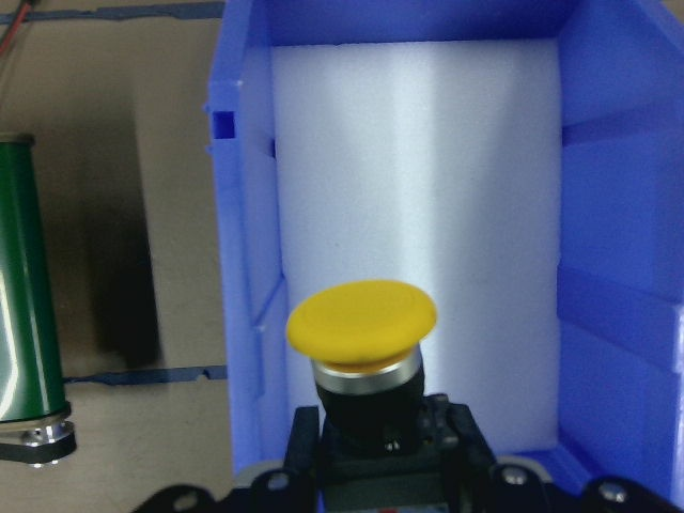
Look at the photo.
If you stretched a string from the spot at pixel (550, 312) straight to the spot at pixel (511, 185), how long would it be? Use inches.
About 3.3 in.

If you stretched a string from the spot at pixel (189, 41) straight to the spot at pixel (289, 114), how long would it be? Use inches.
About 3.4 in.

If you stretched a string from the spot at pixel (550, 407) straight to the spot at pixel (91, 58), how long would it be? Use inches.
About 14.6 in.

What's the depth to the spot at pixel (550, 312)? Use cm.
About 31.4 cm.

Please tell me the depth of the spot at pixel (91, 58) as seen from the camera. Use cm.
About 31.2 cm.

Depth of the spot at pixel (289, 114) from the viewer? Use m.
About 0.290 m.

